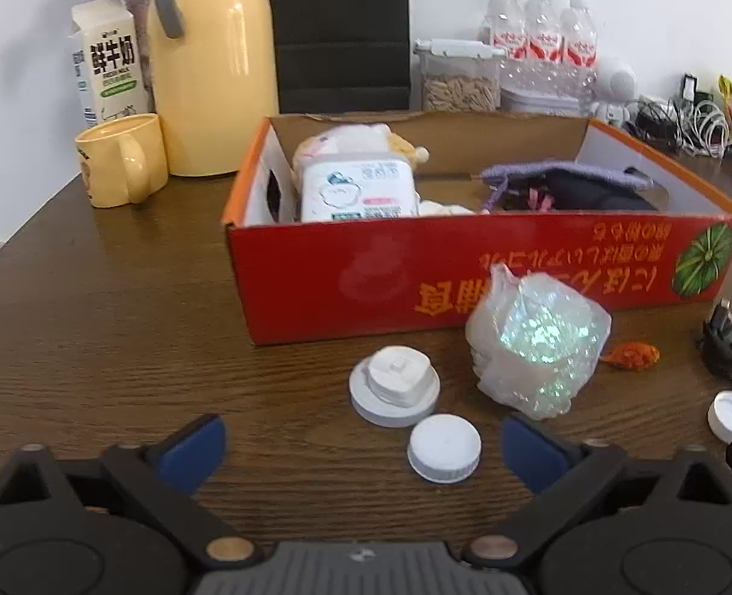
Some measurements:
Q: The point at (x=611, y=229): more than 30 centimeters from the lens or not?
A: no
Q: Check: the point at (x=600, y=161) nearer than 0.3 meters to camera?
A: no
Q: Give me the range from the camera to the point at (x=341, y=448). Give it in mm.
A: 182 millimeters
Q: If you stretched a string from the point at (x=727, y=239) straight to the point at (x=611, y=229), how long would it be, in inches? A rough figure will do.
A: 4 inches
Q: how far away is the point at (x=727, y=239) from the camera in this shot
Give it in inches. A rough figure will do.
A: 9 inches
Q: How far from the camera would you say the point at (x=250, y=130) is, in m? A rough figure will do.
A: 0.44 meters
